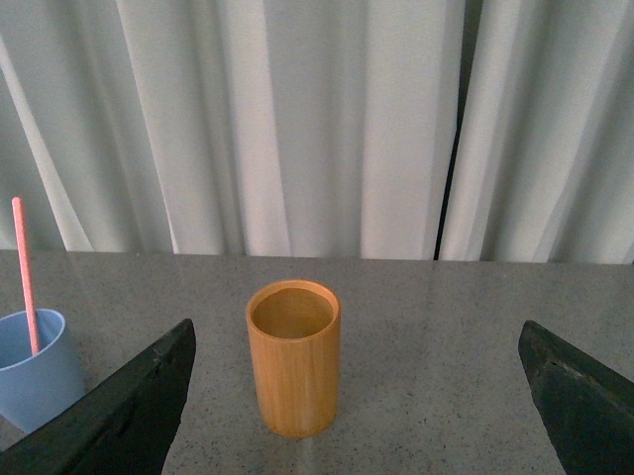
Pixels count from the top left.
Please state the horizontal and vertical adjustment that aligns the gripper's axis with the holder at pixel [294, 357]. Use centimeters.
Move 2.6cm to the left and 16.2cm down.

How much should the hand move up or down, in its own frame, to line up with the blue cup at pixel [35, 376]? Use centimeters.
Go 19.5cm down.

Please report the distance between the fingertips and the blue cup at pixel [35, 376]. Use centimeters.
35.1cm from the fingertips.

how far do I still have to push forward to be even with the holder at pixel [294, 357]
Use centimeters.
14.5cm from the fingertips.

